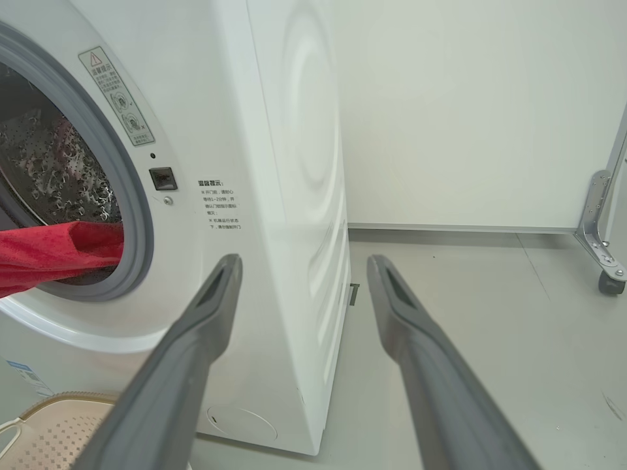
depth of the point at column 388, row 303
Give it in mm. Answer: Around 88 mm.
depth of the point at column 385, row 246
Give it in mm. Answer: Around 967 mm.
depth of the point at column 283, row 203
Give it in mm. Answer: Around 305 mm.
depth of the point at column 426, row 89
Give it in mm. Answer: Around 727 mm.
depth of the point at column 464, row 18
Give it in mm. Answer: Around 657 mm.
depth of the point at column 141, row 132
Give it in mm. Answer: Around 255 mm.
